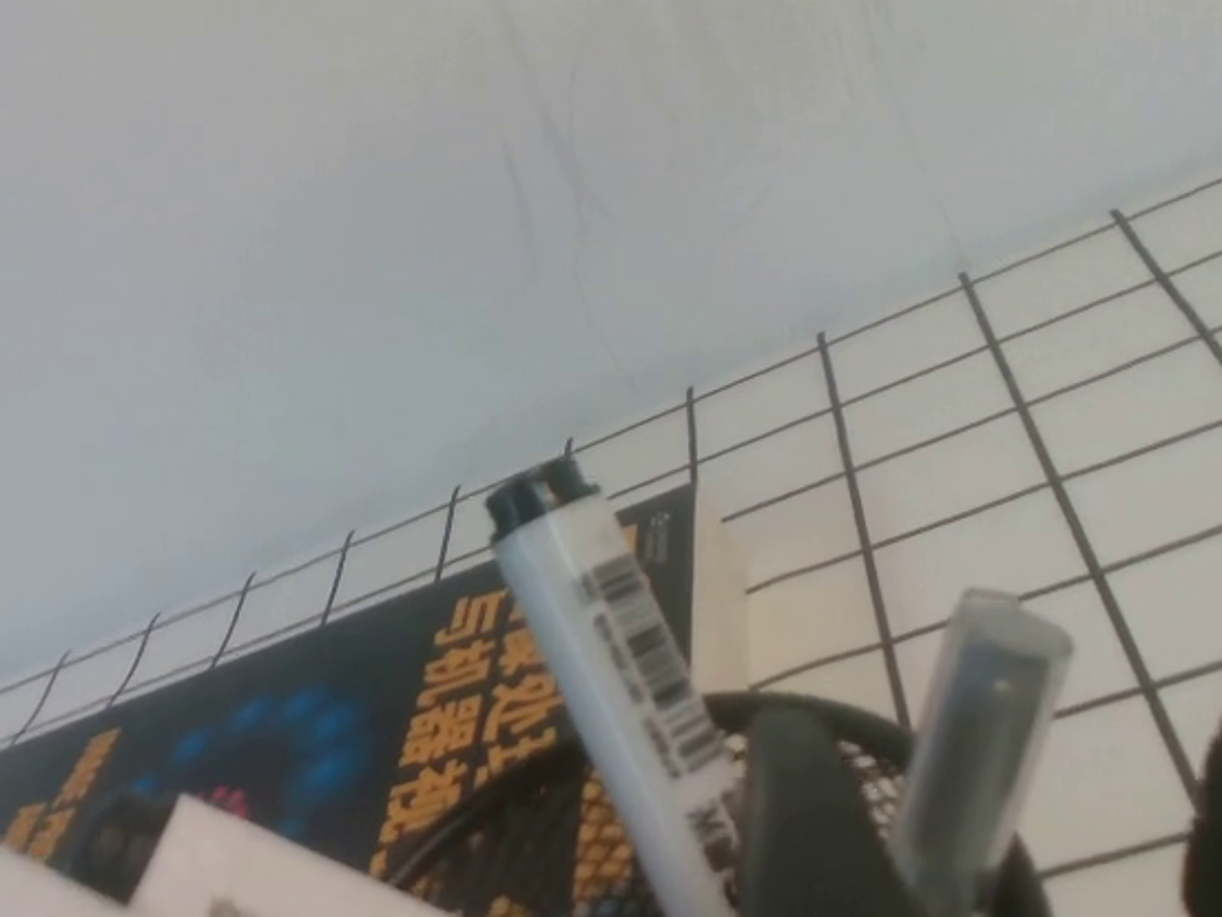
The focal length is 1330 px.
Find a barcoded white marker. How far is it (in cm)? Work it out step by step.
Position in the image: (623, 709)
Endpoints: (584, 749), (698, 696)
Size in pixels = sqrt((698 - 584)^2 + (749 - 696)^2) = 126 px
Real size ≈ 1.5 cm
Distance from the camera = focal length * real size / size in pixels = 1330 * 1.5 / 126 = 15.8 cm
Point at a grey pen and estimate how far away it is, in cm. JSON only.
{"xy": [977, 709], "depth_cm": 11.8}
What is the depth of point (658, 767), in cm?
15.8
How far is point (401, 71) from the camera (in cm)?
43.5
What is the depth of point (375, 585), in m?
0.500
